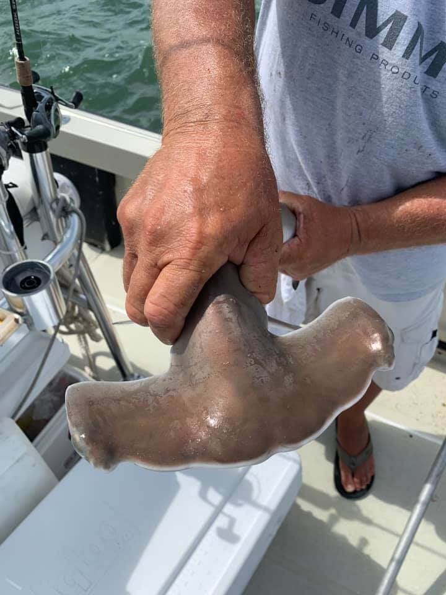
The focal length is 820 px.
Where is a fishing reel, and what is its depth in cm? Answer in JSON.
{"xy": [48, 113], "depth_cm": 140.9}
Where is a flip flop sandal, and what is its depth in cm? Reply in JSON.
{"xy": [352, 468], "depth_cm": 187.8}
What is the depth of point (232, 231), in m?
0.951
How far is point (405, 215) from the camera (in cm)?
137.9
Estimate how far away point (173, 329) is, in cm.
98.5
